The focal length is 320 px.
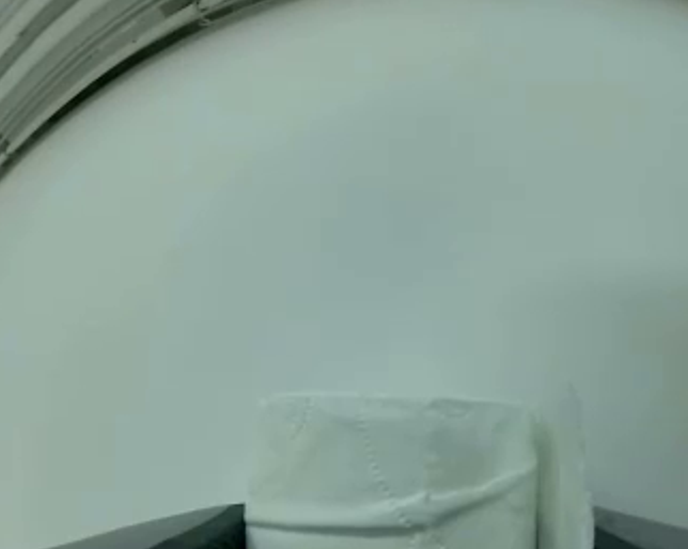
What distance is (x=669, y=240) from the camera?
0.165 metres

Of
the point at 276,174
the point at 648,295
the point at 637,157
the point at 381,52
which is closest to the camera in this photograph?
the point at 648,295

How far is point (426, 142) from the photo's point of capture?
288 mm

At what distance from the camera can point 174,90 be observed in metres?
0.697

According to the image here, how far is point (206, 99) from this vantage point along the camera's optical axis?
0.562 m

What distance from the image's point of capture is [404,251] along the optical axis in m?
0.221

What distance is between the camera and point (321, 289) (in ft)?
0.744

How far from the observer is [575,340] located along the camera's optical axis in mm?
150

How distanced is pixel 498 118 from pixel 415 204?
13.4 cm

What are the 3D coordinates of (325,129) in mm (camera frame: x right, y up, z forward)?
(-22, 157, 351)

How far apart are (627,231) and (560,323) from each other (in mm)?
97

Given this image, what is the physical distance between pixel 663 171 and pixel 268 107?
1.478 feet

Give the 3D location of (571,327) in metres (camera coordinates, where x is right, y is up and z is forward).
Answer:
(0.128, -0.025, 0.154)

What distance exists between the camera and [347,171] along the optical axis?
0.960 feet

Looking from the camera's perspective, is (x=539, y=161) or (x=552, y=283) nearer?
(x=552, y=283)

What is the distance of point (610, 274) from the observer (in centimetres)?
16.6

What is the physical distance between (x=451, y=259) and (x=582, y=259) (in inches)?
3.39

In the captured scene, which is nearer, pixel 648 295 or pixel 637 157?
pixel 648 295

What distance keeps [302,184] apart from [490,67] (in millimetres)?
260

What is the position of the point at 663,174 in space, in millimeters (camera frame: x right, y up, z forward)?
(251, 99, 193)

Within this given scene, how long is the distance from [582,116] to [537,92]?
0.056 m

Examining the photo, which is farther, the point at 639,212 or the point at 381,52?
the point at 381,52

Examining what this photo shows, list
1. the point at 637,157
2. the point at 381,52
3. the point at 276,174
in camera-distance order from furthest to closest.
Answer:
the point at 381,52
the point at 276,174
the point at 637,157
